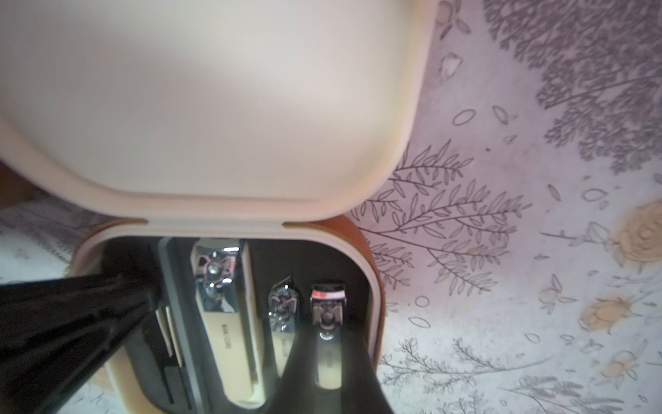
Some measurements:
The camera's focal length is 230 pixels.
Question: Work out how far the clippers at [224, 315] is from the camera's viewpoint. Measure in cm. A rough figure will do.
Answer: 9 cm

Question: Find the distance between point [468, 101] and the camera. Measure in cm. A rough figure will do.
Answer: 8 cm

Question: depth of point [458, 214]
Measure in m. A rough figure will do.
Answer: 0.09 m

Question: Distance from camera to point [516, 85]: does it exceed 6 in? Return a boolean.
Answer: false

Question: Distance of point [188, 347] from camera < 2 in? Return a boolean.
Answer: false

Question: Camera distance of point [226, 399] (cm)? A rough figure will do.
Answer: 11 cm

